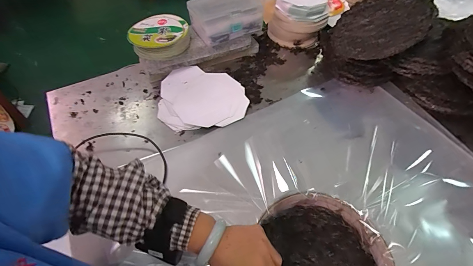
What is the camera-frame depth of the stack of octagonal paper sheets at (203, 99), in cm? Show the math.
Opposite edges: (158, 102), (249, 102)
True size across the view: about 23.6 cm
Size in the image = 249 - 158 = 91 px
Focal length: about 270 px
Depth = focal length * true size / size in the image = 270 * 23.6 / 91 = 70.0 cm
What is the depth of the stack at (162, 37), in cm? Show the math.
Opposite edges: (126, 37), (189, 37)
True size across the view: about 16.3 cm
Size in the image = 189 - 126 = 63 px
Depth = focal length * true size / size in the image = 270 * 16.3 / 63 = 69.9 cm
